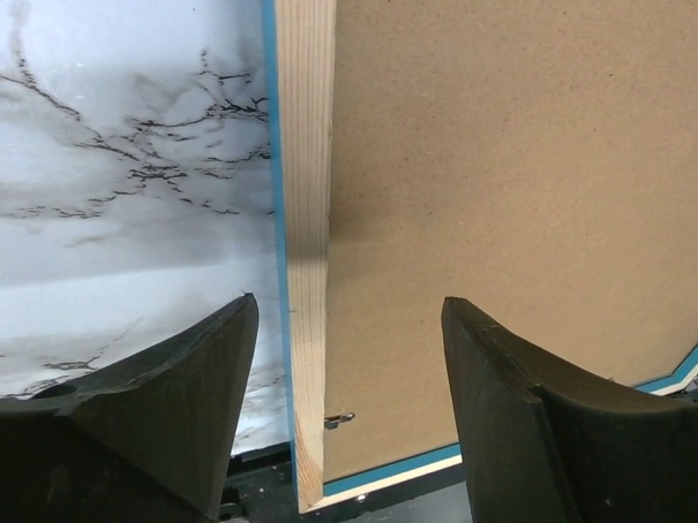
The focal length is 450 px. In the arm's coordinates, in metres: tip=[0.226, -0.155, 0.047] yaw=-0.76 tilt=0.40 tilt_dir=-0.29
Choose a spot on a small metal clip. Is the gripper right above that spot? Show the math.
Small metal clip: pixel (342, 418)
Where the gripper would land: (327, 254)
Gap right in the image ≈ 0.000 m
Gap up in the image ≈ -0.120 m
Image right, in the arm's axes = (cos(yaw), sin(yaw)) = (cos(-0.76), sin(-0.76)) = (0.725, -0.689)
Image up, in the arm's axes = (-sin(yaw), cos(yaw)) = (0.689, 0.725)
Move = gap right × image right + gap up × image up = 0.000 × (0.725, -0.689) + (-0.120) × (0.689, 0.725) = (-0.083, -0.087) m
New position = tip + move = (0.226, -0.155) + (-0.083, -0.087) = (0.143, -0.242) m
Distance to move = √((-0.083)² + (-0.087)²) = 0.120 m
Lined up (within 0.02 m)? 0.120 ≥ 0.02, so no
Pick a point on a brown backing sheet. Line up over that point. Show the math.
Brown backing sheet: pixel (534, 165)
Where the gripper would land: (327, 254)
Gap right in the image ≈ 0.086 m
Gap up in the image ≈ 0.023 m
Image right, in the arm's axes = (cos(yaw), sin(yaw)) = (cos(-0.76), sin(-0.76)) = (0.725, -0.689)
Image up, in the arm's axes = (-sin(yaw), cos(yaw)) = (0.689, 0.725)
Move = gap right × image right + gap up × image up = 0.086 × (0.725, -0.689) + 0.023 × (0.689, 0.725) = (0.078, -0.043) m
New position = tip + move = (0.226, -0.155) + (0.078, -0.043) = (0.304, -0.198) m
Distance to move = √(0.078² + (-0.043)²) = 0.089 m
Lined up before moving (within 0.02 m)? 0.089 ≥ 0.02, so no
